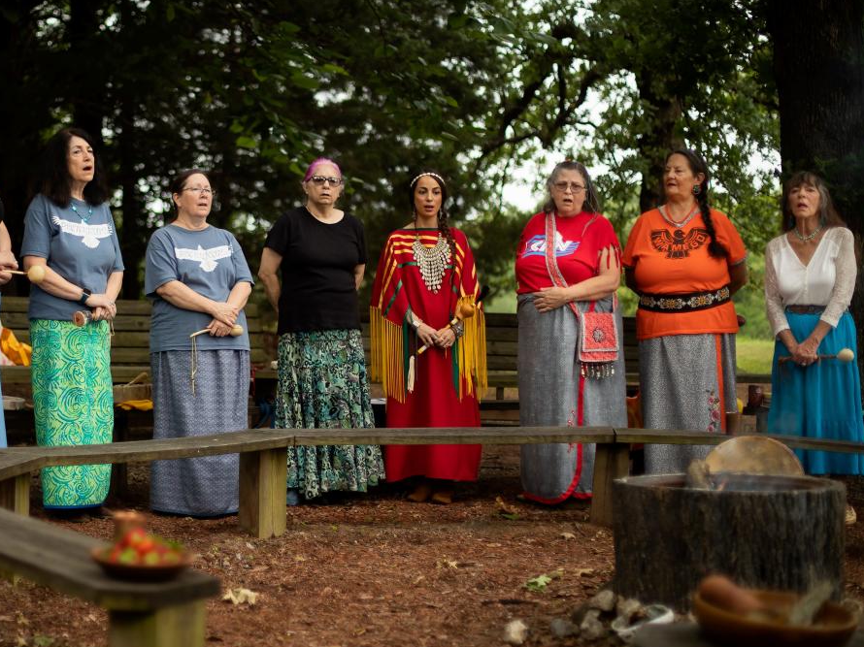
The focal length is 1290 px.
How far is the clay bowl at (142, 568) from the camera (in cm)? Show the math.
Endpoints: (93, 561), (191, 561)
True span: about 21.3 cm
Span in the image = 191 - 93 = 98 px
Distance from the camera = focal length * true span / span in the image = 1290 * 21.3 / 98 = 280.4 cm
